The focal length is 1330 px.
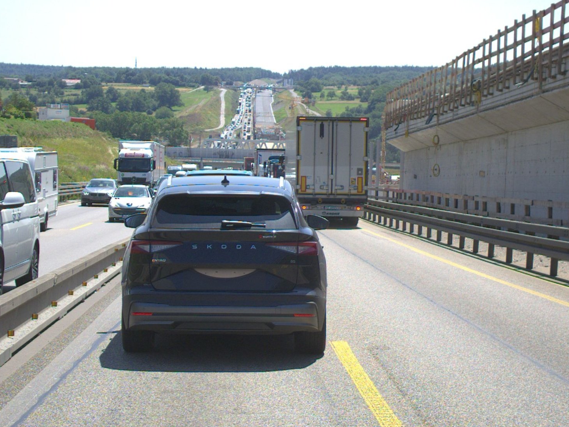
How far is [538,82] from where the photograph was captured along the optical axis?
39.1 metres

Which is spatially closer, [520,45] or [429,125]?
[520,45]

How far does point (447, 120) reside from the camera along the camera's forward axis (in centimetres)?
5715

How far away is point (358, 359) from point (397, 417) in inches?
109

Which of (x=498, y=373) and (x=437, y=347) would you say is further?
(x=437, y=347)

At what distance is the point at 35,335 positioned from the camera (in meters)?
12.3

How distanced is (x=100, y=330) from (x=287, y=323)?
3.60 meters

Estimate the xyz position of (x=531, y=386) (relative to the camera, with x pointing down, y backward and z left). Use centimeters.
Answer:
(134, -1042, -192)

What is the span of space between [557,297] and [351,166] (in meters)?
28.7

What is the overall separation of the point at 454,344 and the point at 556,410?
3876 mm

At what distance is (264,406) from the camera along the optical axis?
9.28 meters

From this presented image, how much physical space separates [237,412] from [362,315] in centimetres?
695

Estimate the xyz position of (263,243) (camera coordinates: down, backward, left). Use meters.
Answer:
(0.24, -10.79, 0.17)

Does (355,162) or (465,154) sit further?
(465,154)

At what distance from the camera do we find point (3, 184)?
17.7 meters

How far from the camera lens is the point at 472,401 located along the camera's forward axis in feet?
31.7

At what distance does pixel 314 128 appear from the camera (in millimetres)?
47333

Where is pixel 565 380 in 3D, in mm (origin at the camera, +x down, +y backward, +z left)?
(1329, -10709, -2245)

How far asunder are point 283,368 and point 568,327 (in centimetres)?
488

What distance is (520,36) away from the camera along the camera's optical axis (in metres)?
41.6

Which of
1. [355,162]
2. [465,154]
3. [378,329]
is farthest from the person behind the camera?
[465,154]

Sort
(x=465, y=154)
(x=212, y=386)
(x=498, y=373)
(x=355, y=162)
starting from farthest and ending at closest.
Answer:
(x=465, y=154), (x=355, y=162), (x=498, y=373), (x=212, y=386)

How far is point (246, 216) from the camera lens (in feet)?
36.0
